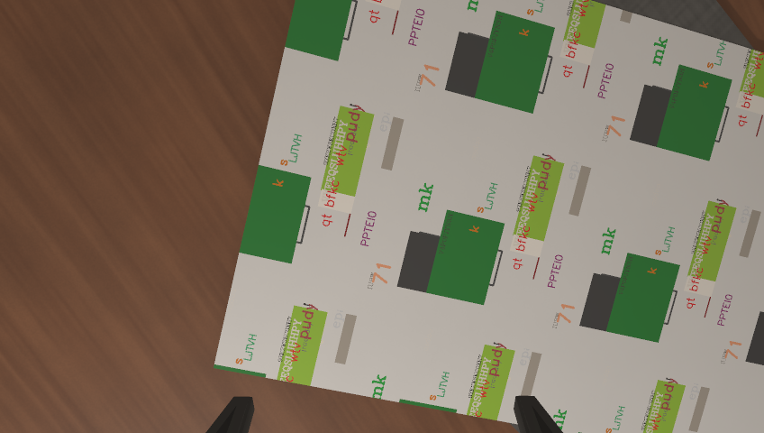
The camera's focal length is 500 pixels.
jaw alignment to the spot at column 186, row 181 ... Left: 3.5 in; up: 0.5 in.
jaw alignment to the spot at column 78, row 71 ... Left: 5.3 in; up: 2.4 in.
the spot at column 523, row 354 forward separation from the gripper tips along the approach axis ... 3.7 in.
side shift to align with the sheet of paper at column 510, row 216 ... Right: 2.4 in.
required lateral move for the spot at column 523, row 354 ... Right.
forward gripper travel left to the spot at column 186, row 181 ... 4.5 in.
